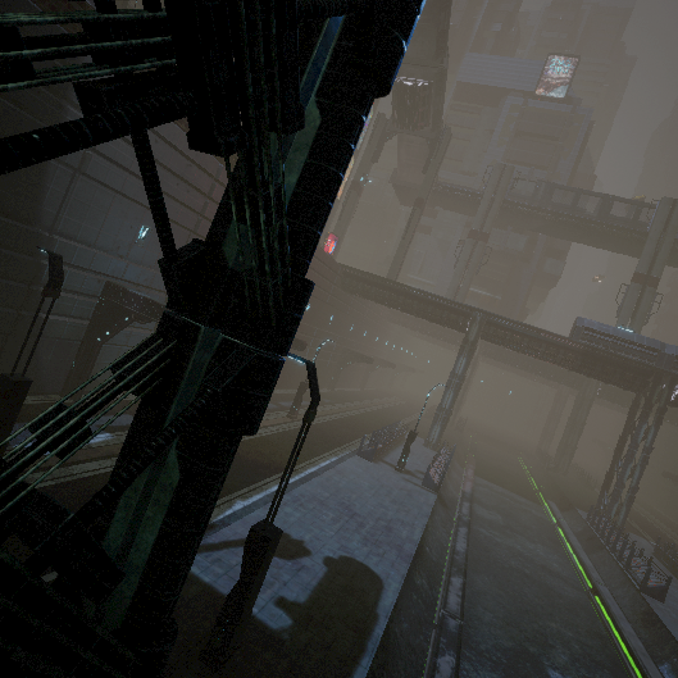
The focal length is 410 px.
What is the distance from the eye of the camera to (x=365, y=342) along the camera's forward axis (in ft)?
173

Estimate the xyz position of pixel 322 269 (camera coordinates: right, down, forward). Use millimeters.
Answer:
(-1313, -5775, 33591)

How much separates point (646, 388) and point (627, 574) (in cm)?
1471

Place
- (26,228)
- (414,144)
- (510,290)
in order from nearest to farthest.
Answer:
(26,228), (414,144), (510,290)

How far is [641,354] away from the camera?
28778 millimetres

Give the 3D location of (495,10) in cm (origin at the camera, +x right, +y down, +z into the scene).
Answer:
(3044, -6381, 7585)

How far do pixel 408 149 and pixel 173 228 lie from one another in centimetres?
3523

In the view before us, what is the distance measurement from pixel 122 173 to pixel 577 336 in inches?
1204

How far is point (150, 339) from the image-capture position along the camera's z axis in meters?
3.42

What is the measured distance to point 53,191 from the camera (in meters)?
14.0

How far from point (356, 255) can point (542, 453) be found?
45.1 meters

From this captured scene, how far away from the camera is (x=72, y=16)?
1.94 m

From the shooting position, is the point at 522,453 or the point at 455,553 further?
the point at 522,453

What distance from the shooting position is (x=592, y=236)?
4387 cm

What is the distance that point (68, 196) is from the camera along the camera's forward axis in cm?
1445

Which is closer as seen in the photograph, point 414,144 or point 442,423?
point 442,423

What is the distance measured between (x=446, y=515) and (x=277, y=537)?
1741cm

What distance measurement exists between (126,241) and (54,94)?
5.56m

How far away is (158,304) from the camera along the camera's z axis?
1576 cm

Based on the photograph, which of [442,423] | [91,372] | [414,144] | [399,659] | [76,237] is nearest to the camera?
[399,659]

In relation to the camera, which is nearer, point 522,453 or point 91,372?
point 91,372

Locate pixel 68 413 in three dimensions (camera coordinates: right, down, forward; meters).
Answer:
(-1.82, 0.49, 2.87)

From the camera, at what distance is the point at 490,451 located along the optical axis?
173 ft
